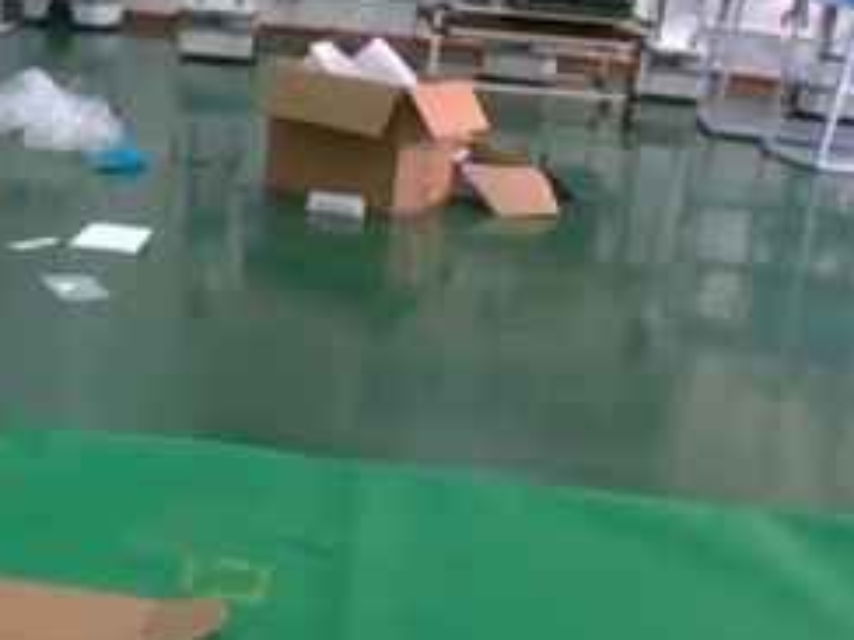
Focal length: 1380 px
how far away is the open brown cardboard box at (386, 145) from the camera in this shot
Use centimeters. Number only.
414.1
